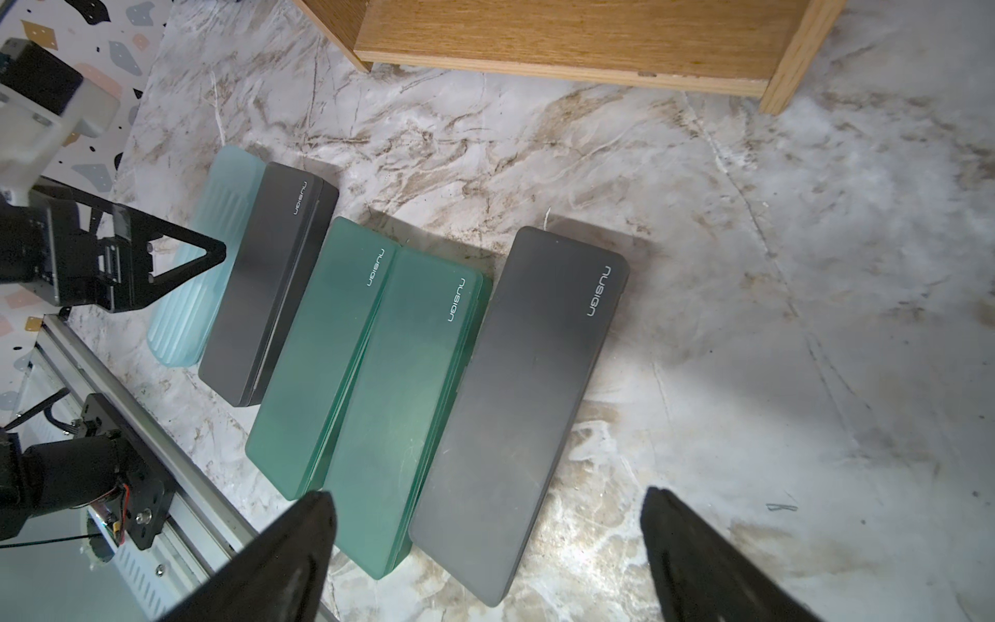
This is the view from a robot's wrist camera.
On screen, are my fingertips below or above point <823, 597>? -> above
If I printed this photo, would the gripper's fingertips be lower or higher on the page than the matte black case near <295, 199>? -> lower
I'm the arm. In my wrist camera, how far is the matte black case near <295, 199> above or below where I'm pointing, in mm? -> up by 33
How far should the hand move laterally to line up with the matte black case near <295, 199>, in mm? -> left by 167
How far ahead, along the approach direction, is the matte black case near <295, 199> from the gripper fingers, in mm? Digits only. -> 239
